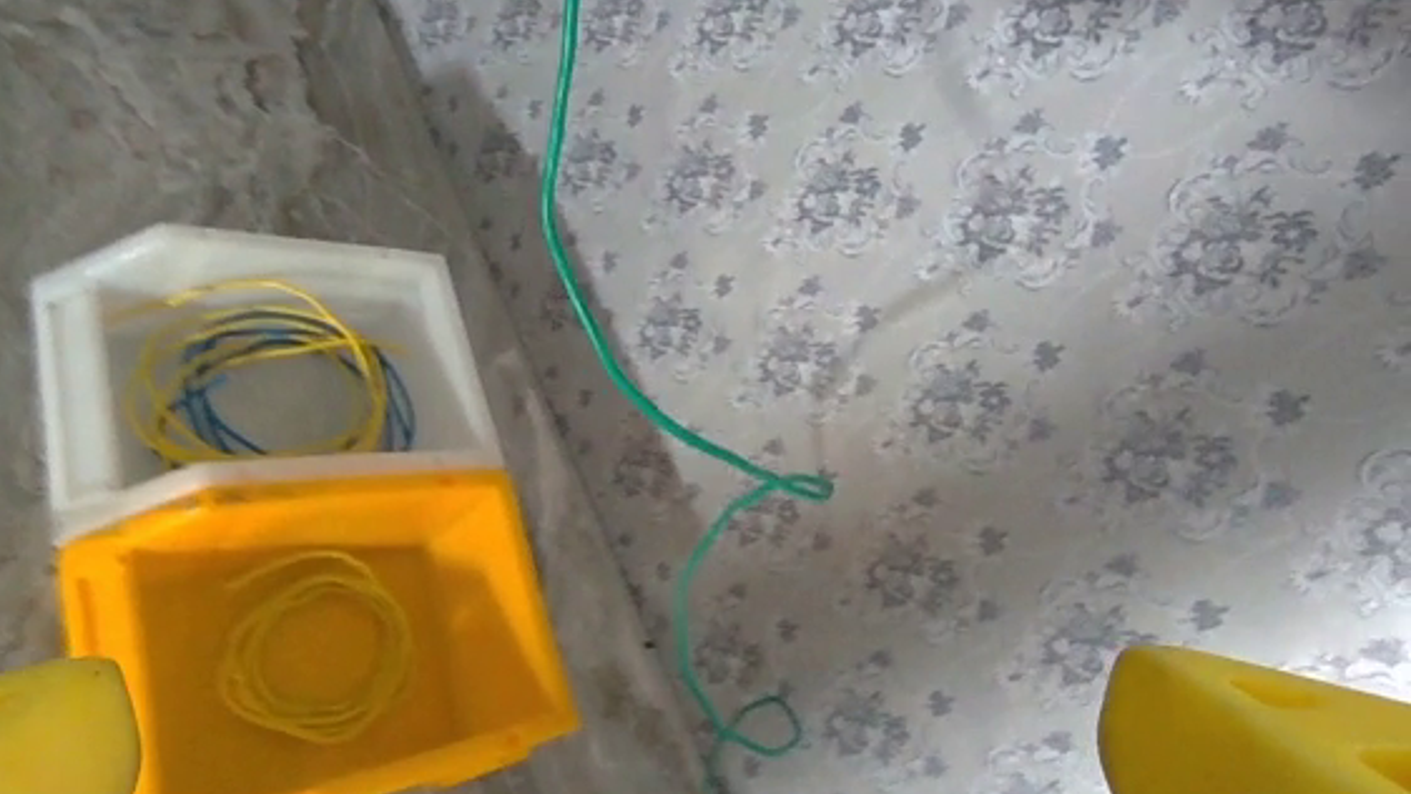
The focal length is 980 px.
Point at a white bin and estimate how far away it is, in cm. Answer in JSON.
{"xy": [392, 297], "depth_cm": 50.2}
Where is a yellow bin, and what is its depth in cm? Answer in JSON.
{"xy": [503, 707], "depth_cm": 43.9}
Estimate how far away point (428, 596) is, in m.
0.481
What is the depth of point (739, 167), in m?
0.520
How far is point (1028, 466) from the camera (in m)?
0.424
